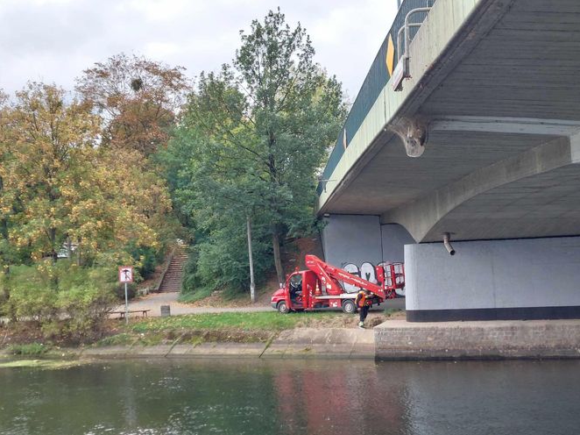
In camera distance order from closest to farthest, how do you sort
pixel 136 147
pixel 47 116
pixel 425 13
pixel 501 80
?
pixel 501 80
pixel 425 13
pixel 47 116
pixel 136 147

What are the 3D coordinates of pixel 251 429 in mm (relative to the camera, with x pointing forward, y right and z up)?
(12062, -780, -4329)

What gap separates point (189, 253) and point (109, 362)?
582 inches

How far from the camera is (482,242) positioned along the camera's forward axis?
809 inches

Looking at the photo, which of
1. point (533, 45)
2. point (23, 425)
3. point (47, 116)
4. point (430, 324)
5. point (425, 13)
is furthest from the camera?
point (47, 116)

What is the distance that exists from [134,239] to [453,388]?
17.4 m

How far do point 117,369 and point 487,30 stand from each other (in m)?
17.4

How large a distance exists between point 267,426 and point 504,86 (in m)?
8.26

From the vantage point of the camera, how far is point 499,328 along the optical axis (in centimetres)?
1878

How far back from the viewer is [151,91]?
47062 mm

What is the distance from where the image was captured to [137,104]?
45281 millimetres

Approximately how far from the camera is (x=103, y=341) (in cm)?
2294

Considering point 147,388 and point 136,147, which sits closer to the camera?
point 147,388

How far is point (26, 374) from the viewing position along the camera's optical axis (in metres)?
19.3

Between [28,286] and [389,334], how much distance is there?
1417cm

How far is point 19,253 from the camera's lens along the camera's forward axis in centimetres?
2509

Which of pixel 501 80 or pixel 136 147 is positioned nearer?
pixel 501 80

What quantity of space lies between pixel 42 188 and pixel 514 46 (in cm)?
2253

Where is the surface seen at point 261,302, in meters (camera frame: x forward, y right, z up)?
(28.20, -1.36, -4.04)

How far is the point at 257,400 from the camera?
14453 mm

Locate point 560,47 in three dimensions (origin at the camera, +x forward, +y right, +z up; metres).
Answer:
(6.18, 2.83, 1.78)

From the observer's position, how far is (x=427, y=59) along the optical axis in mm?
7125

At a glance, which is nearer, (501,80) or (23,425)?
(501,80)
